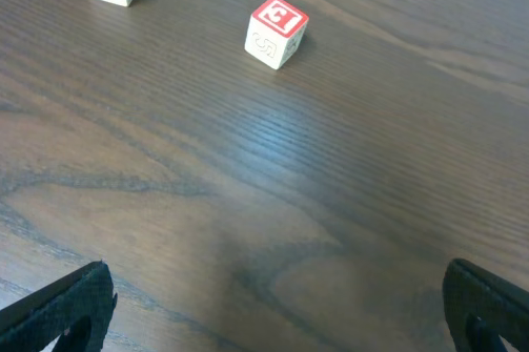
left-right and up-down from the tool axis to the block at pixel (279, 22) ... 0.3 centimeters to the right; 6.3 centimeters up.
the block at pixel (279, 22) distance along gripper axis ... 16.7 centimeters.
